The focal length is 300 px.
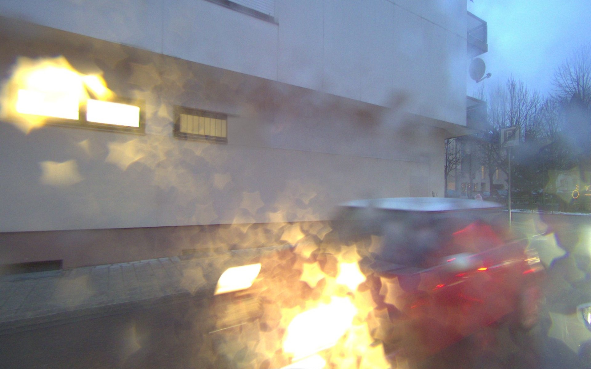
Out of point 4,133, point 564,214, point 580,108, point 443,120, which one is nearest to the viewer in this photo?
point 4,133

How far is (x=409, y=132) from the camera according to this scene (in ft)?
34.8

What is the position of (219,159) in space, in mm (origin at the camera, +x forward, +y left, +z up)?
(7062, 1835, 608)

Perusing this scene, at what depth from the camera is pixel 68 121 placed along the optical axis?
5630 millimetres

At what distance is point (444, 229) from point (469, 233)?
0.35 meters

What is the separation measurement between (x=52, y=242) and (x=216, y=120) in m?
3.89

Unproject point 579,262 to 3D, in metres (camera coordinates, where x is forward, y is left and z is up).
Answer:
(6.37, -5.92, -1.54)

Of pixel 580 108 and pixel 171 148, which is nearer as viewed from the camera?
pixel 171 148

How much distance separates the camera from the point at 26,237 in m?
5.27

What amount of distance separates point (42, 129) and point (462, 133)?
43.0 ft

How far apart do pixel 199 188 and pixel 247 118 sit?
205cm

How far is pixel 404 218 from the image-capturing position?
374 cm

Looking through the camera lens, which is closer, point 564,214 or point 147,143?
point 147,143

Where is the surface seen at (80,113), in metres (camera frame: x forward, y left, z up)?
(5.71, 4.10, 1.34)

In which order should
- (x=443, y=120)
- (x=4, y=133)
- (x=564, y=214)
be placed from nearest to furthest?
1. (x=4, y=133)
2. (x=443, y=120)
3. (x=564, y=214)

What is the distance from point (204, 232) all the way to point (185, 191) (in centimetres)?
100

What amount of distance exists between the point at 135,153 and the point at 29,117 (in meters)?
1.74

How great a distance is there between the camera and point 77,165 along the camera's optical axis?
565 centimetres

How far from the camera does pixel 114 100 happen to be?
605 cm

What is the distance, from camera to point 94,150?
19.0 ft

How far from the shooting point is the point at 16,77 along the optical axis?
5.22 meters

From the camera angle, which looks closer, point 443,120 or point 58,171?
point 58,171

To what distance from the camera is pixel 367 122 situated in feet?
31.4
